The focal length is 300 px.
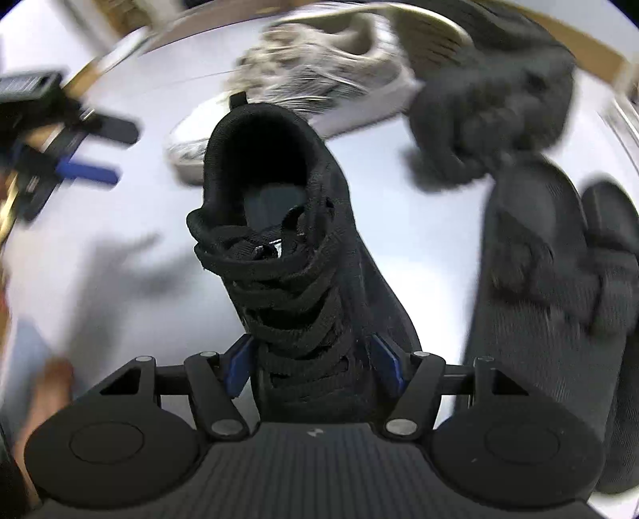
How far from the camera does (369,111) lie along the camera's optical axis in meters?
0.295

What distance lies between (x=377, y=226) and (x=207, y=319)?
0.169 metres

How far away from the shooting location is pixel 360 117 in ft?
0.981

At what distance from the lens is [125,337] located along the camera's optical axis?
0.846ft

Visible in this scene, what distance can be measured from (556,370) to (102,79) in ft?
4.471

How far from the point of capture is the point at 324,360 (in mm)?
121

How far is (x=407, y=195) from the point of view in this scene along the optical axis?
0.257m

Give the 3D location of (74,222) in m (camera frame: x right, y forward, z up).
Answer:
(-0.393, 0.359, 0.079)

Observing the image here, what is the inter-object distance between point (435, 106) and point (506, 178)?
8.6 cm

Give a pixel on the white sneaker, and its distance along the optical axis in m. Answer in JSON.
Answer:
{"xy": [320, 84], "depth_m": 0.258}

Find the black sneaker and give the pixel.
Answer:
[296, 248]

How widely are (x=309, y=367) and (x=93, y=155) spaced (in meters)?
0.602

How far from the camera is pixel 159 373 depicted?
8.3 centimetres

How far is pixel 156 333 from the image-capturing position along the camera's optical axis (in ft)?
0.826

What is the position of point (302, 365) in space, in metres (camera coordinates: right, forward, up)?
(-0.006, 0.121, -0.039)

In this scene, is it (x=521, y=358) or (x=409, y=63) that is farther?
(x=409, y=63)

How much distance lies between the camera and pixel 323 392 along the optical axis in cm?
12.5

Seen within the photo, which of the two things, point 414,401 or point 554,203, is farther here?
point 554,203

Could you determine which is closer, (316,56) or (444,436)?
(444,436)
